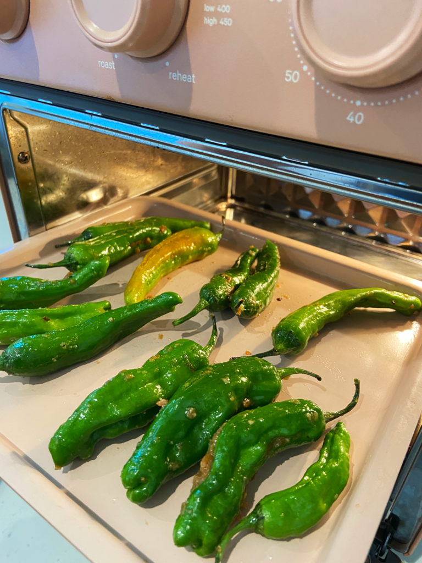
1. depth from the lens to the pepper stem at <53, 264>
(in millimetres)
I'd estimate 321 millimetres.
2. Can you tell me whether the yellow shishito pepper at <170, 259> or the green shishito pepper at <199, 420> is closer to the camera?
Going with the green shishito pepper.
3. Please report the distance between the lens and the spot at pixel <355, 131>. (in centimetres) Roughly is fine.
Estimated at 19 centimetres.
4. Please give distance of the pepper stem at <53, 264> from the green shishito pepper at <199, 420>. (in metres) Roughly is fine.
About 0.14 metres.
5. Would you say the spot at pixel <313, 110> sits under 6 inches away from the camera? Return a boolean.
false
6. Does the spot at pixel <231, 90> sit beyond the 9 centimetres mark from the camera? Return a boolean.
true
